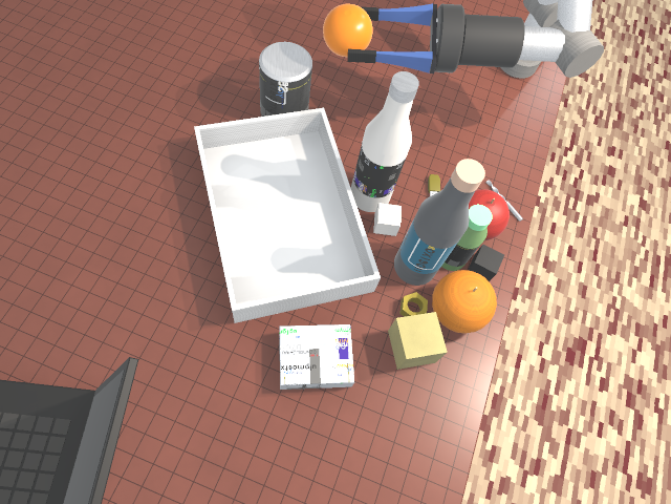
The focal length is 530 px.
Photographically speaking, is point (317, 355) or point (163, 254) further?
point (163, 254)

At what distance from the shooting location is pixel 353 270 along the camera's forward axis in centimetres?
72.5

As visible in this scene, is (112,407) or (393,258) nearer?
(112,407)

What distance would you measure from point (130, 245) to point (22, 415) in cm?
23.6

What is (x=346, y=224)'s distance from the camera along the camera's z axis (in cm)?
75.5

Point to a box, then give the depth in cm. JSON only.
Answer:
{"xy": [316, 357], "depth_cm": 64.2}

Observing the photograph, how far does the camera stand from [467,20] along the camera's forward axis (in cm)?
67.2

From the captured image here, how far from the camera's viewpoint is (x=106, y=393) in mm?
513

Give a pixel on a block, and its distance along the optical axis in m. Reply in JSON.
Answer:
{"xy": [486, 261], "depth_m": 0.719}

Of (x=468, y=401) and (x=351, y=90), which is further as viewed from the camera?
(x=351, y=90)

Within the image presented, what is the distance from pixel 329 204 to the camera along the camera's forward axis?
76.6 cm

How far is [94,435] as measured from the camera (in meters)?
0.49

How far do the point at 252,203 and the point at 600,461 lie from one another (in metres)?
1.38

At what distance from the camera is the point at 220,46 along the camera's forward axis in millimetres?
878

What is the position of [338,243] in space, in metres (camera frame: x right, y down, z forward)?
(0.004, -0.012, 0.741)

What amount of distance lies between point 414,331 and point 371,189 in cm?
20.0

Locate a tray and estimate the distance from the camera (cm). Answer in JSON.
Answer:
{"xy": [283, 214], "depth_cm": 75.1}

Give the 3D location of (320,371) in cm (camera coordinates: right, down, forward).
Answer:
(-1.8, 14.2, 63.6)

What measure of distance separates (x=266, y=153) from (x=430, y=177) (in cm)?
24.7

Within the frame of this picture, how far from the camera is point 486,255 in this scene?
723 millimetres
